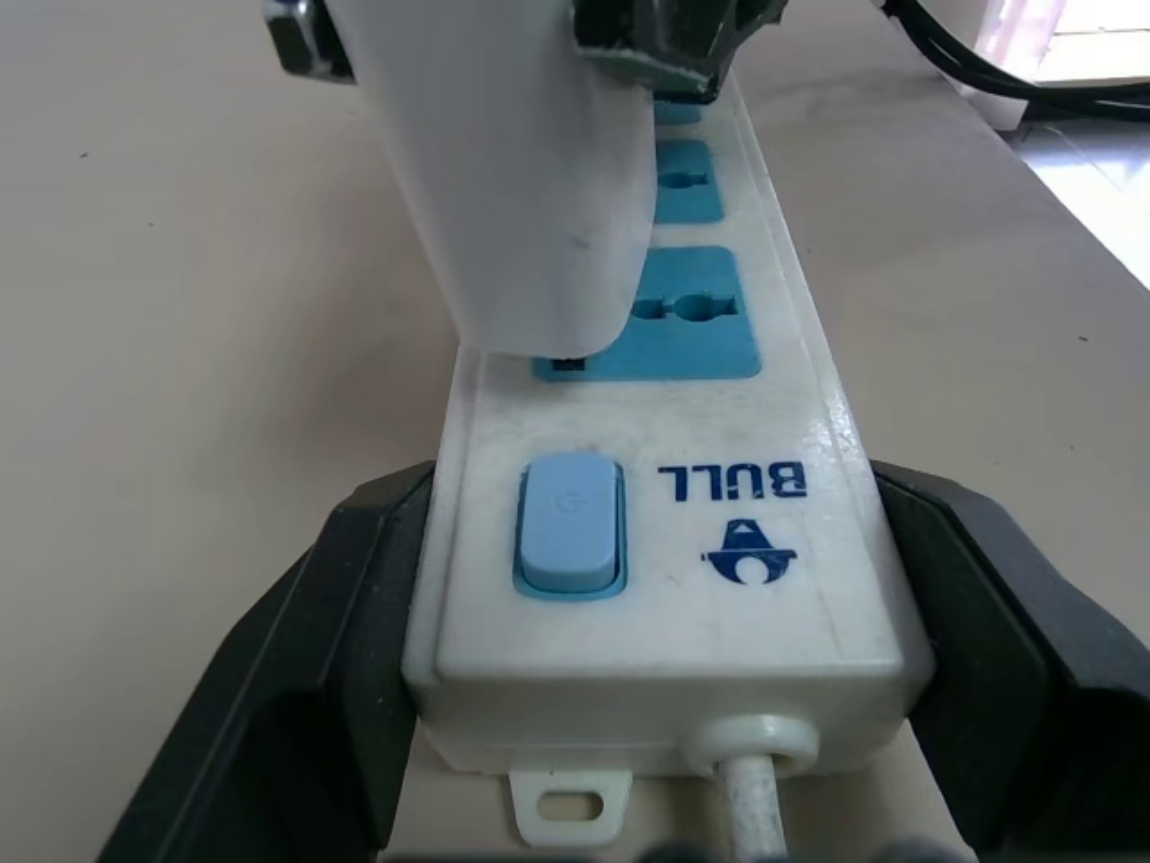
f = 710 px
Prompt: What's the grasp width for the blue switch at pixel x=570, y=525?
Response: About 1.3 centimetres.

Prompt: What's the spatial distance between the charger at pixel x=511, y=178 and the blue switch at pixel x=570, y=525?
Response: About 3.8 centimetres.

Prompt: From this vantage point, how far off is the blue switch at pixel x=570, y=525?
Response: About 8.2 centimetres.

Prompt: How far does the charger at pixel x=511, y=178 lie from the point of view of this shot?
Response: About 6.9 centimetres.

